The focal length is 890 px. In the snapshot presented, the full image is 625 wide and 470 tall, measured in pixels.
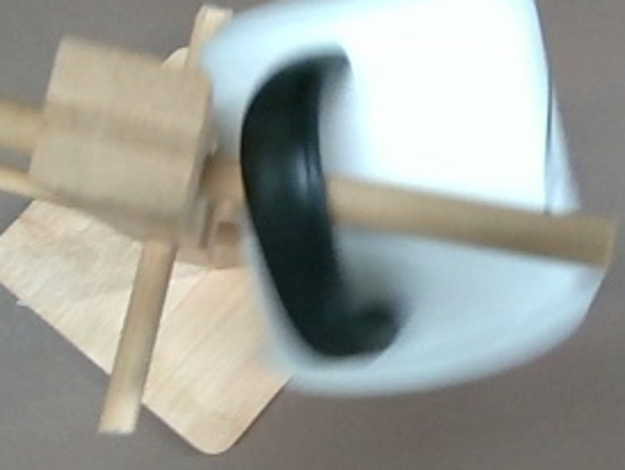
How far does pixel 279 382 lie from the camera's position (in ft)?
1.54

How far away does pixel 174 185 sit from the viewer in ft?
0.49

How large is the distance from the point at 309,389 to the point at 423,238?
1.065ft

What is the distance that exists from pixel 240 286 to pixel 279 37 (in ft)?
0.82

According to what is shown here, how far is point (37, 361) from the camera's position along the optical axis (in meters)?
0.47

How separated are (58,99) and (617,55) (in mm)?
431

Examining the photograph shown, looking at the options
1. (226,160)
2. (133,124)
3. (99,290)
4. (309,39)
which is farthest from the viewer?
(99,290)

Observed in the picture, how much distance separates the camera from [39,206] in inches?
18.41

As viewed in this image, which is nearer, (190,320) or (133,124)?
(133,124)

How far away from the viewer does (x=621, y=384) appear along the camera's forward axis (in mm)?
496

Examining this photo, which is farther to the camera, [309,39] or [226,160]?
[309,39]

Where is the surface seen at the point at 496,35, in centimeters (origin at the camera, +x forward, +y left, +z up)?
(20.5, -4.3, 4.7)

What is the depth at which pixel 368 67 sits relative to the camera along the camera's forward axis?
0.20 m

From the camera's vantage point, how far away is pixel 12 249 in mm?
466

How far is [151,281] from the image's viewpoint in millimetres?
237

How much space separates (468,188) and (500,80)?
0.03 meters

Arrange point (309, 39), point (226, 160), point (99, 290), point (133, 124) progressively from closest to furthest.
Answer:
point (133, 124) < point (226, 160) < point (309, 39) < point (99, 290)

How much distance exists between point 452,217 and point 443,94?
0.04 m

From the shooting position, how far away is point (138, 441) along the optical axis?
18.62 inches

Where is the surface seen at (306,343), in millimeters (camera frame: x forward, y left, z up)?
(168, 1, -20)

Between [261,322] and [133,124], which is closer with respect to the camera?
[133,124]

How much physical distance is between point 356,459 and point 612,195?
210 millimetres

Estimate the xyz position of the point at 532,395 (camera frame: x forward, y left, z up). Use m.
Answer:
(0.491, -0.125, -0.091)
